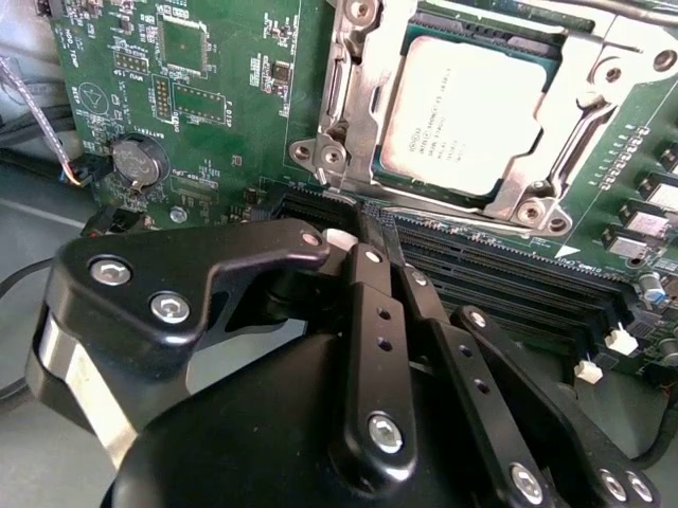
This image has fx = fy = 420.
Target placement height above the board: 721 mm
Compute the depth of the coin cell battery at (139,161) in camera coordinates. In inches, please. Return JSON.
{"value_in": 6.5}
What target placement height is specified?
721 mm
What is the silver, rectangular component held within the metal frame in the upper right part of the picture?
A computer processor
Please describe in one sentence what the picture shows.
A black mechanical hand with jointed fingers is positioned over a green computer motherboard.
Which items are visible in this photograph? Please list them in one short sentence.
A black robotic hand, a green circuit board, a processor, memory slots and several cables are visible.
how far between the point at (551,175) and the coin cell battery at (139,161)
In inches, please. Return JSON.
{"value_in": 5.9}
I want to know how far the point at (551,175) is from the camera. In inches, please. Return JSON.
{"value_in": 5.1}
